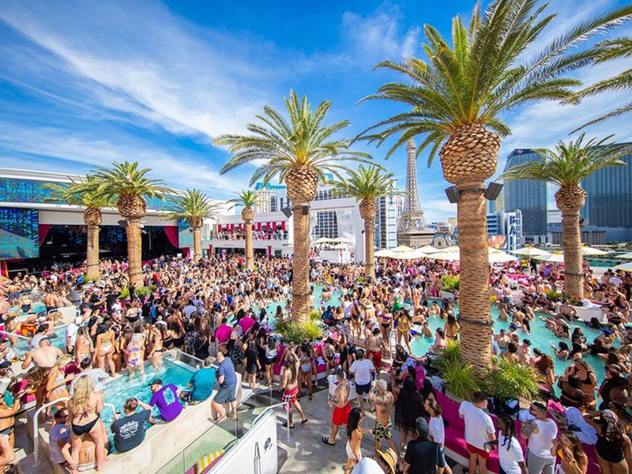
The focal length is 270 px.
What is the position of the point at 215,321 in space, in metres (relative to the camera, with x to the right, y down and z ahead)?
(-3.74, 3.13, 10.02)

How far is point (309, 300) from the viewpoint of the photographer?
10.9 m

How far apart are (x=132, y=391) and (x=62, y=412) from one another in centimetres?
293

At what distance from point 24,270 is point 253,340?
36200 millimetres

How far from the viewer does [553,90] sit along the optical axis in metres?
6.83

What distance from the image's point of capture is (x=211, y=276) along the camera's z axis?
21484 millimetres

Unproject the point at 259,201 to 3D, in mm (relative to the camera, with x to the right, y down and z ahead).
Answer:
(-6134, -3904, 29281)

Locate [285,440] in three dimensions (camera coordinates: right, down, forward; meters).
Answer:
(-0.62, 4.12, 5.46)

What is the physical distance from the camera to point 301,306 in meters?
10.5

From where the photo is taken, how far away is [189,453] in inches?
141

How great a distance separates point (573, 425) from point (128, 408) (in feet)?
24.4

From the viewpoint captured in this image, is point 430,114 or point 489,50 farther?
point 430,114

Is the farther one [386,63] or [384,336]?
[384,336]

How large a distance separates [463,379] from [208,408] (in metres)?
5.71

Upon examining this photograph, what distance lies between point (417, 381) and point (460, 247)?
3368 mm

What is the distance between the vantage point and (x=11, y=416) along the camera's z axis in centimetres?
471

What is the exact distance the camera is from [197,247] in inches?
1132

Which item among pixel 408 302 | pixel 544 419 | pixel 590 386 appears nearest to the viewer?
pixel 544 419

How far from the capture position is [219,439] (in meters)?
4.07

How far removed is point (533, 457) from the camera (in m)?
4.08

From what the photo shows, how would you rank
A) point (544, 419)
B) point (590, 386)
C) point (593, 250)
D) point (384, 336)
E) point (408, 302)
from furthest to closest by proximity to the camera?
point (593, 250), point (408, 302), point (384, 336), point (590, 386), point (544, 419)

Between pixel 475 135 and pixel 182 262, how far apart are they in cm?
2902

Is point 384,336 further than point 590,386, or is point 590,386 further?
point 384,336
